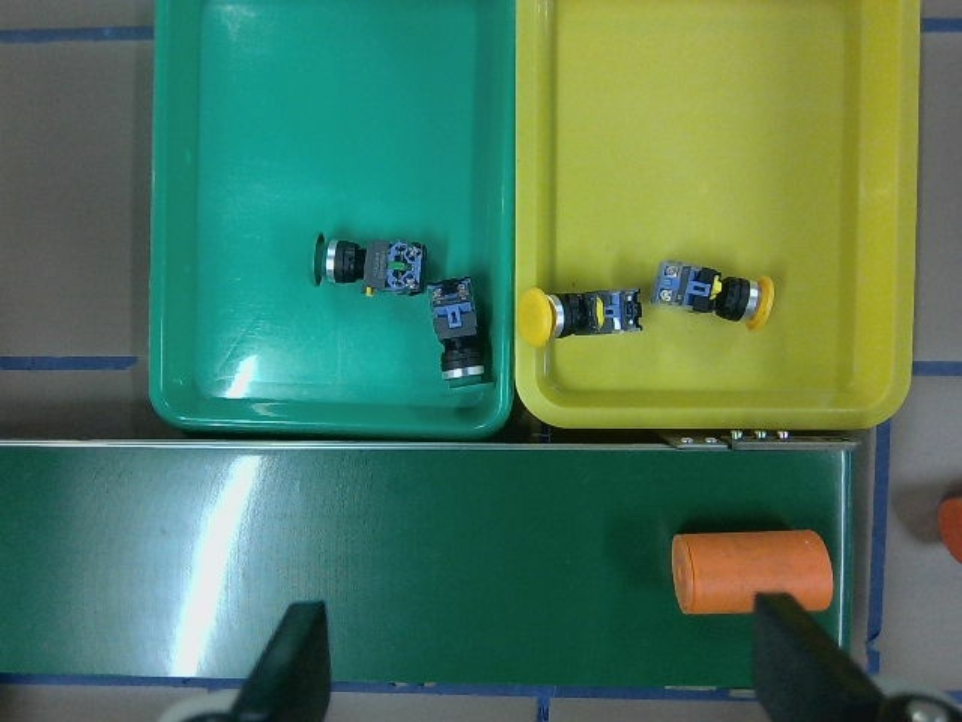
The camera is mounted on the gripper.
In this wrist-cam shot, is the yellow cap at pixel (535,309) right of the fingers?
Yes.
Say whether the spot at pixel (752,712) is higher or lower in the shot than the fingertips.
Lower.
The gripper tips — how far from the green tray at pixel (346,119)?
42.1 centimeters.
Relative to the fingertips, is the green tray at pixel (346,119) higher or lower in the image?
Higher.
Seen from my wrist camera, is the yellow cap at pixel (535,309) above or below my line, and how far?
5.9 centimeters up.
